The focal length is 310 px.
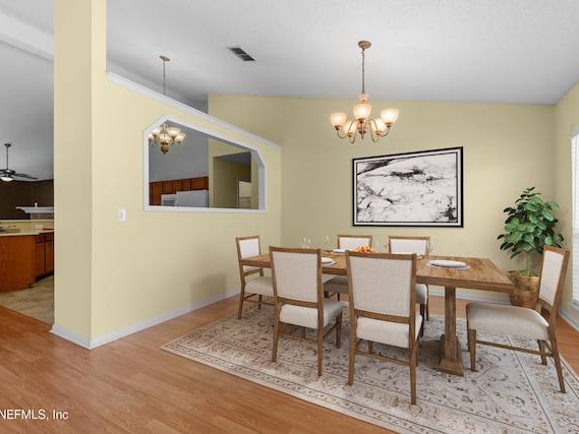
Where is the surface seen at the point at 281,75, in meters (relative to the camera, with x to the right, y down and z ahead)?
(-0.12, -1.97, 4.25)

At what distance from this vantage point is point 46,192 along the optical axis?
33.7 ft

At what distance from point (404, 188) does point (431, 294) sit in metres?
1.58

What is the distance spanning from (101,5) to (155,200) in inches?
254

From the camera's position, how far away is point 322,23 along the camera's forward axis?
274cm

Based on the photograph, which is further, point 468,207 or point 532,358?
point 468,207

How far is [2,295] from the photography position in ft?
14.0

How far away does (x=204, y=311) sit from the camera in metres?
3.61

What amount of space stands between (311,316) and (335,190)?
9.99 feet

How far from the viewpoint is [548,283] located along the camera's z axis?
87.1 inches

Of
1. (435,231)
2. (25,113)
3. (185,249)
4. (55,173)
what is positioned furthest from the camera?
(25,113)

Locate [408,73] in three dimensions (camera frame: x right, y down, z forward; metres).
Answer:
(1.35, -1.63, 3.51)

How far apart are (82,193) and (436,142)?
169 inches

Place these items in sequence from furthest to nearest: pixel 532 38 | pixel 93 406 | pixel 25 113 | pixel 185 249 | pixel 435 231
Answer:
pixel 25 113, pixel 435 231, pixel 185 249, pixel 532 38, pixel 93 406

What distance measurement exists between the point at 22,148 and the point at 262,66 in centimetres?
768

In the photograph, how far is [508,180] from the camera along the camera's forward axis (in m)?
3.97

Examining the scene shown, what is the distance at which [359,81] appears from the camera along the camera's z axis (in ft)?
13.2

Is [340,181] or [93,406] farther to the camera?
[340,181]

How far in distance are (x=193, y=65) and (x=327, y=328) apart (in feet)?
13.0

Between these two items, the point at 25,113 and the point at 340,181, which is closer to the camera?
the point at 340,181

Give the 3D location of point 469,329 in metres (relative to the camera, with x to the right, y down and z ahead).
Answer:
(1.29, 0.81, 2.22)

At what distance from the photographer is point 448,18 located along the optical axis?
2354 mm

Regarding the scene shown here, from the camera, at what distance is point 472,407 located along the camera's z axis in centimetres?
184
